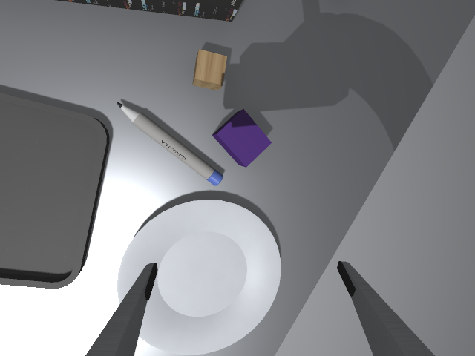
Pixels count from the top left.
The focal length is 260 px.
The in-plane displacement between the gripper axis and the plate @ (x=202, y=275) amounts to 4.1 centimeters left and 15.5 centimeters down.
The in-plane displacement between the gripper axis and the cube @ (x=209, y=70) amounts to 2.6 centimeters left and 6.5 centimeters up.
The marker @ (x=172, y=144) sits 26.9 centimeters from the camera.
